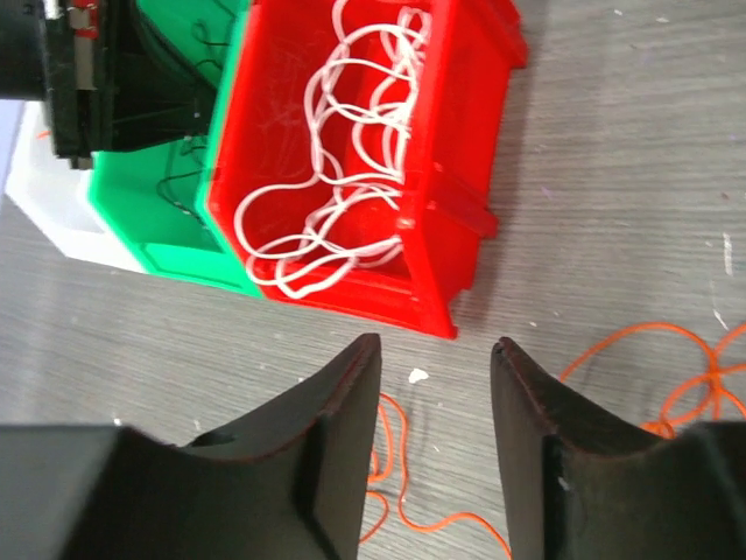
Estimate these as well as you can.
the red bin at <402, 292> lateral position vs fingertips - Left by 1.4 centimeters
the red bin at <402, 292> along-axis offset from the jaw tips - 5.9 centimeters
